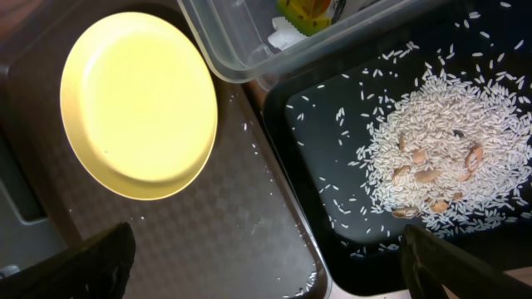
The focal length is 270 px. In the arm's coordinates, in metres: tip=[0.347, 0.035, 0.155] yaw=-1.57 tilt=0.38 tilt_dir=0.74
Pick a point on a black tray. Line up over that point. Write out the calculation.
Black tray: pixel (366, 276)
Spot straight below the gripper: (309, 161)
Offset right in the image ≈ 0.057 m
Offset up in the image ≈ -0.104 m
Image right, in the arm's axes = (cos(yaw), sin(yaw)) = (cos(-1.57), sin(-1.57)) = (0.001, -1.000)
Image up, in the arm's axes = (-sin(yaw), cos(yaw)) = (1.000, 0.001)
Move = offset right * image right + offset up * image up = 0.057 * (0.001, -1.000) + (-0.104) * (1.000, 0.001) = (-0.104, -0.057) m
Goal = tip + move = (0.347, 0.035) + (-0.104, -0.057) = (0.243, -0.022) m
Distance to move = sqrt((-0.104)^2 + (-0.057)^2) = 0.119 m
Already lined up (within 0.02 m)? 0.119 >= 0.02, so no
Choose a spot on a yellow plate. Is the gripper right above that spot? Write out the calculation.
Yellow plate: pixel (139, 113)
Spot straight below the gripper: (309, 161)
Offset right in the image ≈ -0.181 m
Offset up in the image ≈ 0.042 m
Image right, in the arm's axes = (cos(yaw), sin(yaw)) = (cos(-1.57), sin(-1.57)) = (0.001, -1.000)
Image up, in the arm's axes = (-sin(yaw), cos(yaw)) = (1.000, 0.001)
Move = offset right * image right + offset up * image up = -0.181 * (0.001, -1.000) + 0.042 * (1.000, 0.001) = (0.042, 0.181) m
Goal = tip + move = (0.347, 0.035) + (0.042, 0.181) = (0.389, 0.216) m
Distance to move = sqrt(0.042^2 + 0.181^2) = 0.186 m
Lined up (within 0.02 m)? 0.186 >= 0.02, so no
